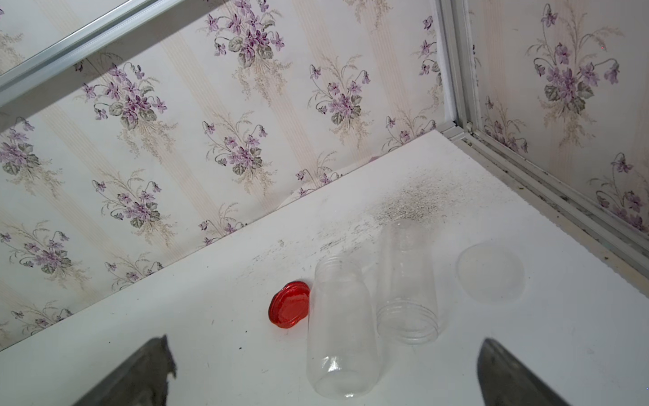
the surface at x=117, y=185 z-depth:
57.3 centimetres
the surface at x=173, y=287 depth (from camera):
58.1 centimetres
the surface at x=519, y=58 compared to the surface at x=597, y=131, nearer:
the surface at x=597, y=131
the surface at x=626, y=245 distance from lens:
34.3 centimetres
